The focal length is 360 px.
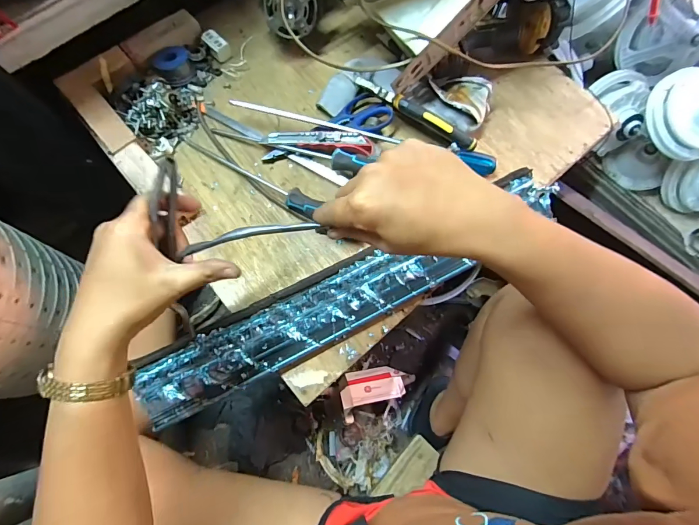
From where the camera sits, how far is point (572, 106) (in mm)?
575

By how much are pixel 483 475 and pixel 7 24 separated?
32.34 inches

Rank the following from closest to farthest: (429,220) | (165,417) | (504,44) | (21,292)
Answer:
(429,220)
(165,417)
(21,292)
(504,44)

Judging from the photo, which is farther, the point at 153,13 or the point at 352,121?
the point at 153,13

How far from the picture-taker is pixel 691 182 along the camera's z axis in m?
0.653

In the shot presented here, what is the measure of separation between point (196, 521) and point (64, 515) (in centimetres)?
22.8

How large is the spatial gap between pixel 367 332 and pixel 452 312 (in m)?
0.371

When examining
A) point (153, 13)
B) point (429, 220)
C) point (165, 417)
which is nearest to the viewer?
point (429, 220)

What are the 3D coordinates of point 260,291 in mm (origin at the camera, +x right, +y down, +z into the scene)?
(-120, 39, 485)

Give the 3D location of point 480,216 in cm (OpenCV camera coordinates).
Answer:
(8.6, -3.0, 23.6)

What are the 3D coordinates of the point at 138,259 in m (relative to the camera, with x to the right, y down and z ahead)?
(-0.160, -0.002, 0.274)

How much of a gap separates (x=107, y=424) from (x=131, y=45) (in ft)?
1.825

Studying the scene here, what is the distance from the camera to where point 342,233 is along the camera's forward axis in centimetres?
28.9

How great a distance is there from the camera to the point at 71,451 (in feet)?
0.827

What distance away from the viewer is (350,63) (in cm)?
55.7

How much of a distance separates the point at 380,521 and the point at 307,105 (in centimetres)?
57.7

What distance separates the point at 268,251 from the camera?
0.502m

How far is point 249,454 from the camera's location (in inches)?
27.78

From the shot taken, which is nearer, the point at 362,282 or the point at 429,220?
the point at 429,220

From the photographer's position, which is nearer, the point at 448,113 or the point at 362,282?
the point at 362,282

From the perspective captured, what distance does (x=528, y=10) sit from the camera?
0.538 meters

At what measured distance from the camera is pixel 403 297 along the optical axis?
46.7 cm

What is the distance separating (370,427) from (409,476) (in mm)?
146
